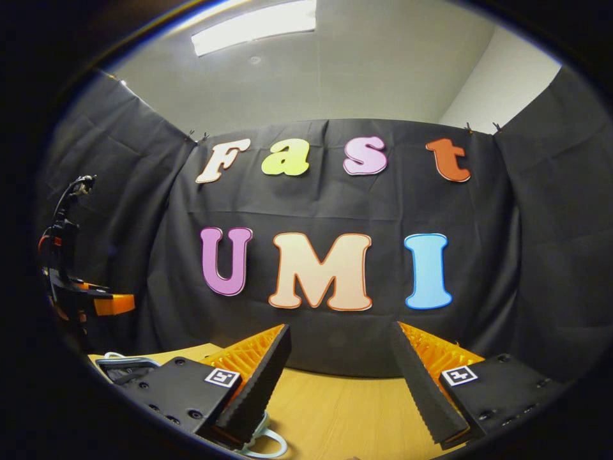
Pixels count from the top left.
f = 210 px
Is the camera more than 3 cm away from the point at [453, 353]?

Yes

Could you tell me how far apart the point at [242, 363] and the point at [254, 296] really are? A rough figure will do.

Roughly 69 cm

Which would the camera see as farther away: the point at [206, 294] or the point at [343, 94]?

The point at [343, 94]

What's the distance to the point at [242, 363] from the camera position? A rough figure will do.

Roughly 9 cm

In this picture, how far from the camera is the point at [191, 219]? A rough figure will do.

Roughly 90 cm

distance from camera to the point at [260, 114]? A rough figure will do.

Roughly 231 cm

What depth would a depth sensor at the camera report for the point at [254, 296]? A rough figure will do.

Roughly 73 cm

